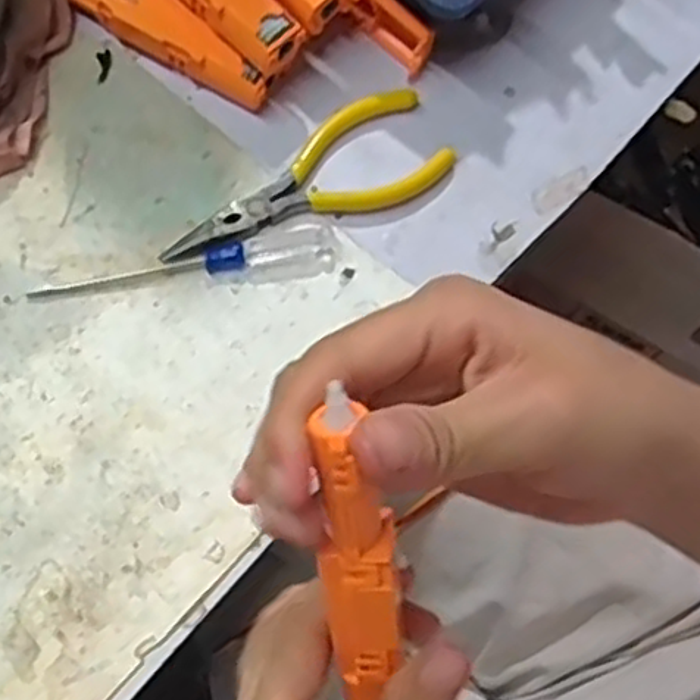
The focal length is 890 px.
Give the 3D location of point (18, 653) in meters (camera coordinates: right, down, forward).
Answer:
(-0.124, 0.114, 0.306)

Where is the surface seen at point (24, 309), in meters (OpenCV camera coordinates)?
(-0.135, -0.017, 0.357)

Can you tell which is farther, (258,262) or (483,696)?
(483,696)

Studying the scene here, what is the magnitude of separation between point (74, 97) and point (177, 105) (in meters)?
0.045

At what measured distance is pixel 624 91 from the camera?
43.0 centimetres

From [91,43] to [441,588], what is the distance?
29.7 centimetres

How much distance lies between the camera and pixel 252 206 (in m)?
0.380

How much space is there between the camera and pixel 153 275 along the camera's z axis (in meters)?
0.368

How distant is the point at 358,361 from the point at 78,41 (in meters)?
0.260

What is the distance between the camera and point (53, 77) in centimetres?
39.4

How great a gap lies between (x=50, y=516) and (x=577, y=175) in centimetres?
26.2

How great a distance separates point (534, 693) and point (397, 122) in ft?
0.888

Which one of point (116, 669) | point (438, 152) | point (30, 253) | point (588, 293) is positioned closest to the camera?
point (116, 669)

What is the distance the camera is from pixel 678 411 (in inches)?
9.38

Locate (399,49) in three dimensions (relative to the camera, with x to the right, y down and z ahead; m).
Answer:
(0.018, -0.127, 0.416)

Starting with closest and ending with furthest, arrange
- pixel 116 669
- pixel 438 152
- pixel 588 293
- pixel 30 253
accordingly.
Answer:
pixel 116 669, pixel 30 253, pixel 438 152, pixel 588 293

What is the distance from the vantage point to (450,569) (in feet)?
1.384

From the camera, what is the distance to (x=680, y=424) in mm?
237

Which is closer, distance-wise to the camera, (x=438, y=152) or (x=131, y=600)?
(x=131, y=600)

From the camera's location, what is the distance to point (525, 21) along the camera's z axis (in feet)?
1.422

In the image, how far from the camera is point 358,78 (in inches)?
16.38

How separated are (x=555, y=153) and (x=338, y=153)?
0.302ft

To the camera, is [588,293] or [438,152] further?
[588,293]
